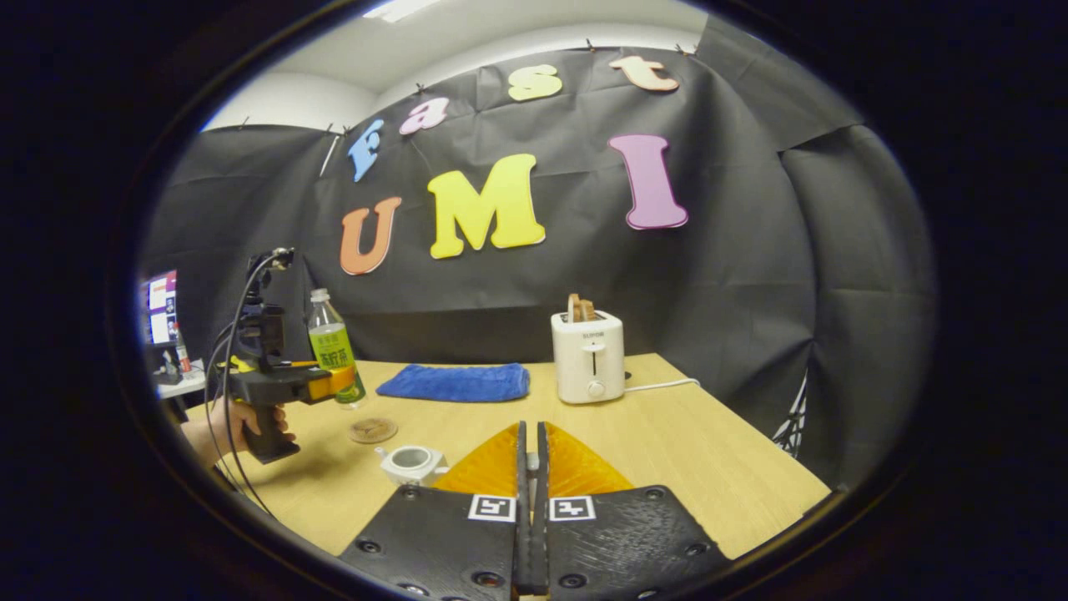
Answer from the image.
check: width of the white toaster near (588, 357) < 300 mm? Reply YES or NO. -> YES
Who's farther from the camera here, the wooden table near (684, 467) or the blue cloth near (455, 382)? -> blue cloth
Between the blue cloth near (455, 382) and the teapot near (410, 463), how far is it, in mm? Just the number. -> 354
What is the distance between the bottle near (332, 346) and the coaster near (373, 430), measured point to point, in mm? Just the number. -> 199
